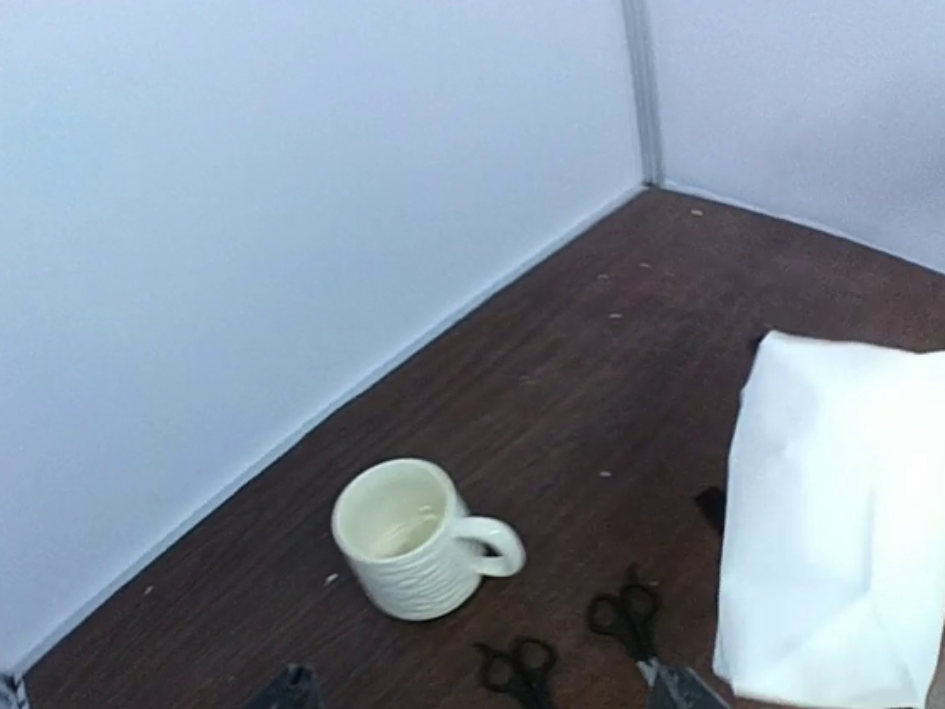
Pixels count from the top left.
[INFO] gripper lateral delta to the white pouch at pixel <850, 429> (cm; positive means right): 15.8
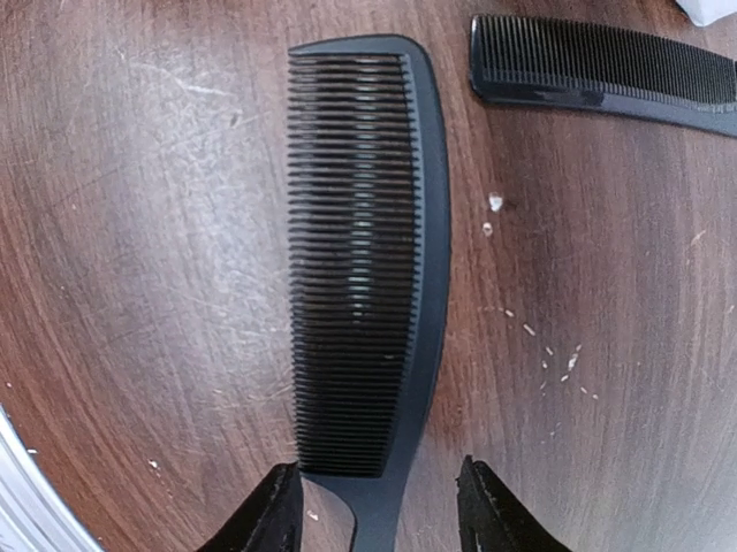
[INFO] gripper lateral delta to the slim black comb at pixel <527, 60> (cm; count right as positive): 3.2
